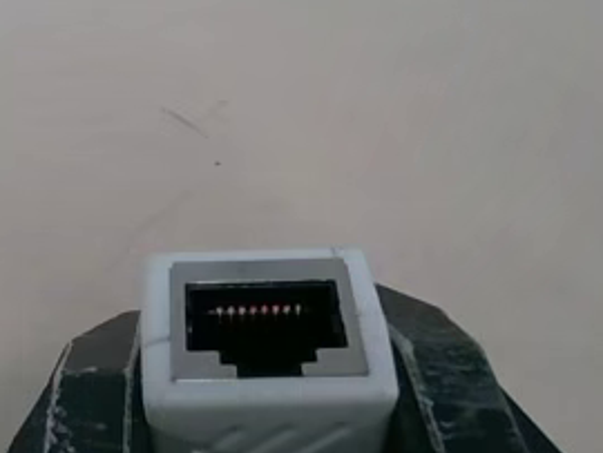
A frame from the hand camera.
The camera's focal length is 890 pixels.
Operator: Compute the depth of point (322, 277) in camera coordinates. Use millimeters.
Robot: 80 millimetres
Operator: Compute the depth of the white coupler at (262, 398) in camera coordinates. Use millimeters.
Robot: 70 millimetres
Operator: Compute the depth of point (595, 367) in camera coordinates. Use millimeters.
Robot: 116 millimetres
Operator: Compute the depth of point (186, 405) in camera coordinates. Use millimeters.
Robot: 69 millimetres
Operator: Compute the depth of point (597, 391) in camera coordinates. Use millimeters.
Robot: 113 millimetres
Operator: Compute the depth of point (206, 436) in camera coordinates. Use millimeters.
Robot: 71 millimetres
Operator: Depth reading at point (204, 150), in millimeters?
Robot: 150 millimetres
Operator: Point (59, 425) — depth, in millimeters?
Robot: 66 millimetres
